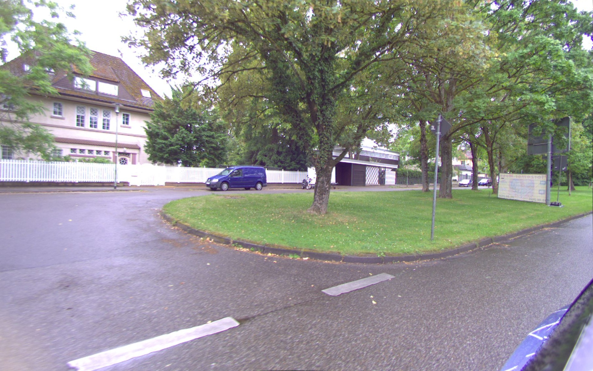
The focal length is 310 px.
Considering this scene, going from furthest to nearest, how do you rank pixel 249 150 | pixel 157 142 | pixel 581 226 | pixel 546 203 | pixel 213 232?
pixel 249 150, pixel 157 142, pixel 546 203, pixel 581 226, pixel 213 232

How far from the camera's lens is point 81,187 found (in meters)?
18.8

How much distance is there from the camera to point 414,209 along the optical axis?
13.7 meters

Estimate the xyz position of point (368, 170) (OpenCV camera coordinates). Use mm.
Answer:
(10679, -1486, 42890)

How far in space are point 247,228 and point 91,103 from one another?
85.4 ft

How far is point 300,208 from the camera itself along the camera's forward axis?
10.8m

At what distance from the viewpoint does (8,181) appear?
17872 mm

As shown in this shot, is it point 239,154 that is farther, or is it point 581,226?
point 239,154

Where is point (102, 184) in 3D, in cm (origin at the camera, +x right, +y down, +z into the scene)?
(-1281, 15, 2065)

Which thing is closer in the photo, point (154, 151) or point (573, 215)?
point (573, 215)

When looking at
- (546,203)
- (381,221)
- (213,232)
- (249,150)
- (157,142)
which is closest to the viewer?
(213,232)

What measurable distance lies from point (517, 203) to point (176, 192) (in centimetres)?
1962

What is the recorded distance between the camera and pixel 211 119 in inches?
1027

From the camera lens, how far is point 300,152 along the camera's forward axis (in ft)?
113

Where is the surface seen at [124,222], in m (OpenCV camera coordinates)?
(-4.49, 1.04, 8.19)

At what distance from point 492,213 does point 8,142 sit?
26.7 meters

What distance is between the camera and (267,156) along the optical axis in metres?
32.2

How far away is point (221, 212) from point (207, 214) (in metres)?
0.77

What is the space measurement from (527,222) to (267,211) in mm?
9300

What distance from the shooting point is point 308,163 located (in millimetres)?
10259

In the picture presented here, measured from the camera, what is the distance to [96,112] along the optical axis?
2682cm

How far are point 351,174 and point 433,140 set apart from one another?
46.5ft
